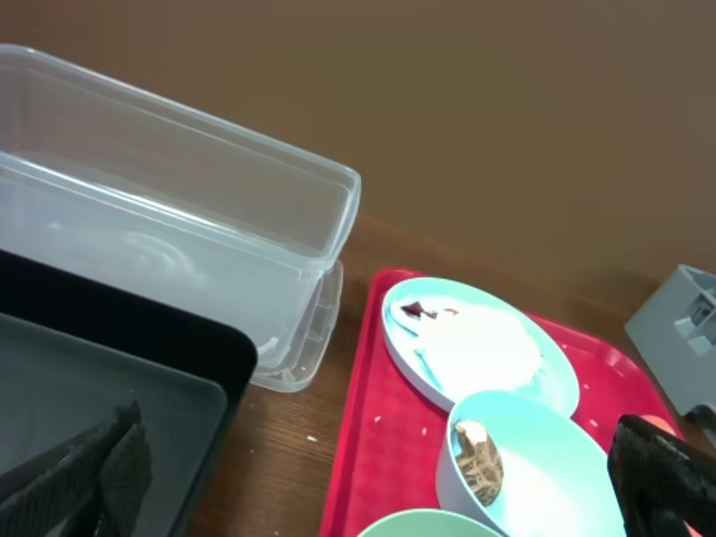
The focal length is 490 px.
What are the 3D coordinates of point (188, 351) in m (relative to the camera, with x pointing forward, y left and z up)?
(0.308, 0.106, -0.052)

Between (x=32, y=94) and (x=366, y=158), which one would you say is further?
(x=366, y=158)

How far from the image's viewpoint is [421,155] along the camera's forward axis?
1.860 ft

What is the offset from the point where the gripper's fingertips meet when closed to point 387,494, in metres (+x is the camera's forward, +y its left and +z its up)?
(0.192, -0.014, -0.101)

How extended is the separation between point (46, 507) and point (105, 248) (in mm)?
251

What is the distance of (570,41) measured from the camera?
48.6 cm

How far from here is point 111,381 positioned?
0.29m

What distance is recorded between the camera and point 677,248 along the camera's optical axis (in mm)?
575

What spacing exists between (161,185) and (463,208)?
33.9cm

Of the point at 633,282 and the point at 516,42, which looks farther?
the point at 633,282

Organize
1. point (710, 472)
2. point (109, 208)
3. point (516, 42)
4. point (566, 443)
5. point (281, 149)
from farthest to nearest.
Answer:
point (516, 42), point (281, 149), point (566, 443), point (109, 208), point (710, 472)

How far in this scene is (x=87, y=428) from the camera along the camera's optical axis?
0.857 ft

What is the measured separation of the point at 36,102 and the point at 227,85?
193 millimetres

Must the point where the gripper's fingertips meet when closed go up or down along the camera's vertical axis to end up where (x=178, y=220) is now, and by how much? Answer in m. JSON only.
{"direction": "up", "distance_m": 0.060}

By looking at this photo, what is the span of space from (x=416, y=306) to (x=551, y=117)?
273 mm

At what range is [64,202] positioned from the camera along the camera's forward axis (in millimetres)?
278

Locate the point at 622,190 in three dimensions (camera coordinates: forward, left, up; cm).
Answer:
(55.1, -31.0, 9.2)

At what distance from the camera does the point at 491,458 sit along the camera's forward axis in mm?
289

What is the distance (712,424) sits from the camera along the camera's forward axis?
447 millimetres

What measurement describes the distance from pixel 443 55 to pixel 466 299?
0.26 m

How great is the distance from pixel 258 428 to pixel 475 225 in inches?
15.62

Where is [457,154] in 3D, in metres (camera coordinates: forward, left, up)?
(0.560, -0.116, 0.133)

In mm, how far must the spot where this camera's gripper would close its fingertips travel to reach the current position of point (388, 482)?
222

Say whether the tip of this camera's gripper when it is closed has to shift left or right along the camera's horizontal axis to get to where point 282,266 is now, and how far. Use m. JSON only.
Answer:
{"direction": "left", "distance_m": 0.046}

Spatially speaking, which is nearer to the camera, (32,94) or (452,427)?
(452,427)

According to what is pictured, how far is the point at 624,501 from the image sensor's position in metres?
0.09

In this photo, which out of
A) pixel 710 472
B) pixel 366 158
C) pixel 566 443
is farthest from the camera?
pixel 366 158
